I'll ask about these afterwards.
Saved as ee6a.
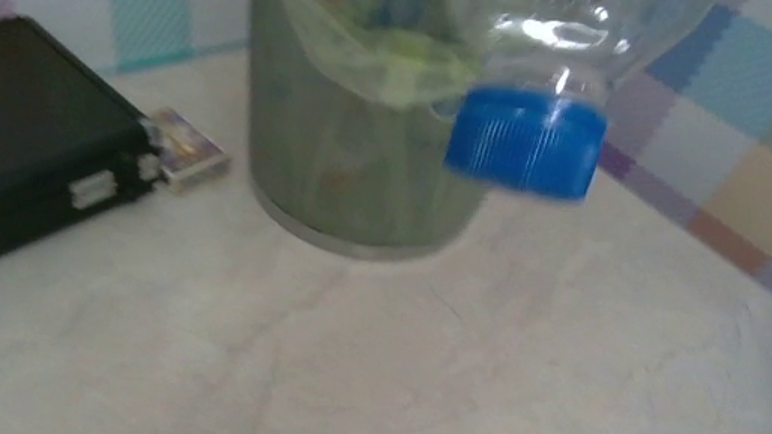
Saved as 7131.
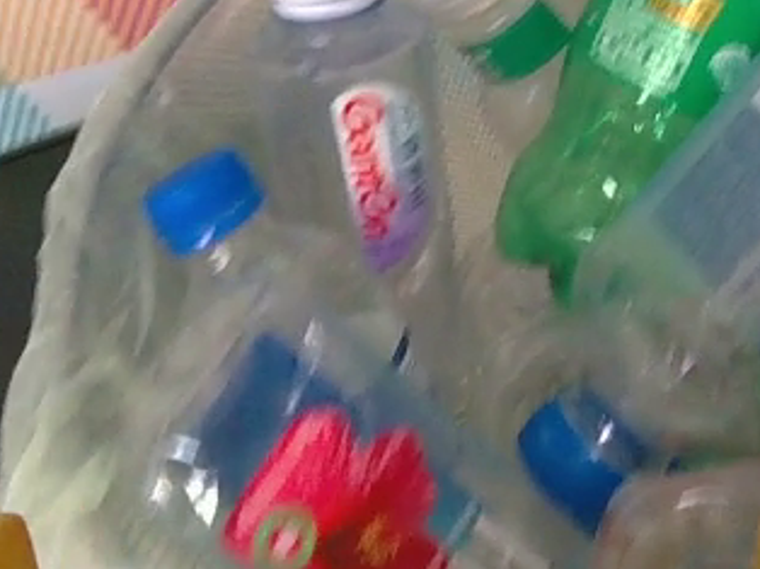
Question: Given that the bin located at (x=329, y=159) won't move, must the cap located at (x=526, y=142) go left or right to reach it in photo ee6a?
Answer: Left.

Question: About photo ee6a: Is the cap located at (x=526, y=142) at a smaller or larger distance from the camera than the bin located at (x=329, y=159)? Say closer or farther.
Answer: Closer.

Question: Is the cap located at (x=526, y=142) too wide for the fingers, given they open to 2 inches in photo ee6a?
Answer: No.

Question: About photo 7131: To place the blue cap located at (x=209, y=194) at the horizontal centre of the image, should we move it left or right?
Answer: Right.

